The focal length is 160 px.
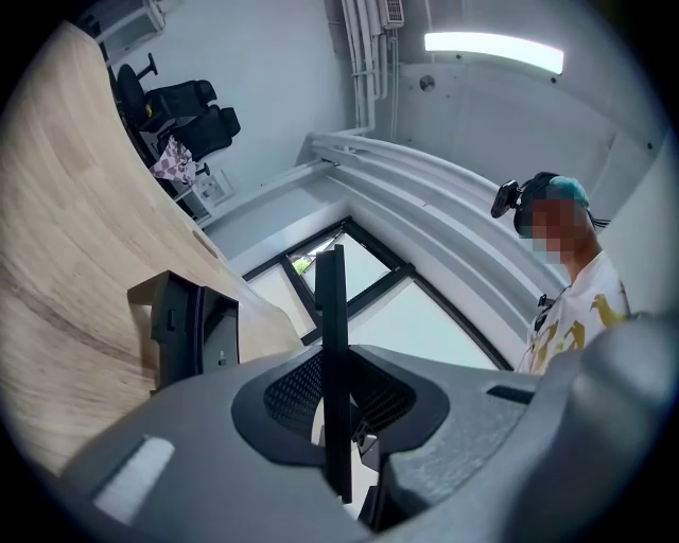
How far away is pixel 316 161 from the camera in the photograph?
1.89 metres

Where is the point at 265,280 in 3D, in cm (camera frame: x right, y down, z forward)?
(-74.4, 11.4, 155.8)

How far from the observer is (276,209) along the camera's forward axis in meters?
1.73

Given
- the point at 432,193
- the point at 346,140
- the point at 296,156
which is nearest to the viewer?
the point at 432,193

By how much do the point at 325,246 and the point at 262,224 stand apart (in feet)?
2.41

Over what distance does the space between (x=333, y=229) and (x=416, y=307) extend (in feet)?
3.79

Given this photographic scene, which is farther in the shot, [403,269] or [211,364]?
[403,269]

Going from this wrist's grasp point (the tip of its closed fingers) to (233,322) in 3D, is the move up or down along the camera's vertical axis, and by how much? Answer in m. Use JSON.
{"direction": "down", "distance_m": 0.022}

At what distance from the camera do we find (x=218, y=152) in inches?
54.63

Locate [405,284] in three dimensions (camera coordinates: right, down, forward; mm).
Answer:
(571, 131, 1303)

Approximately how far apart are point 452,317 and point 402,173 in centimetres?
123.3

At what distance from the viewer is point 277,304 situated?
1.40 meters

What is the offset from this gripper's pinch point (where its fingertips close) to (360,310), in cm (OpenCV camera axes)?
(15.7, 26.0, 109.2)

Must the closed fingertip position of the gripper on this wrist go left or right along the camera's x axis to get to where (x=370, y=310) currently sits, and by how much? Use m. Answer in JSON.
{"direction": "right", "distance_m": 0.248}

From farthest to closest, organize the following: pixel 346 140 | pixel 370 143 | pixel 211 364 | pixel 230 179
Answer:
pixel 230 179 → pixel 346 140 → pixel 370 143 → pixel 211 364

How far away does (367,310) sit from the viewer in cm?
123.6

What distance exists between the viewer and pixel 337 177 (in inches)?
77.86

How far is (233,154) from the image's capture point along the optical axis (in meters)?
1.52

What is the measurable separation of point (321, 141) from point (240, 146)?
3.391ft

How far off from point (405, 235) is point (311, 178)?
5.256 feet

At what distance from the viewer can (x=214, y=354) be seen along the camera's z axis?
14.1 centimetres

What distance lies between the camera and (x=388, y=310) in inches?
48.54

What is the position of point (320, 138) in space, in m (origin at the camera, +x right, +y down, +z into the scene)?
(-0.227, -1.691, 1.728)

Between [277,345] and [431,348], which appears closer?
[277,345]

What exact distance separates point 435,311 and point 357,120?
266.5 cm

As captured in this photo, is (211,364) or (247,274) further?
(247,274)

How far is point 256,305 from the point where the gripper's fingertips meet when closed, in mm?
565
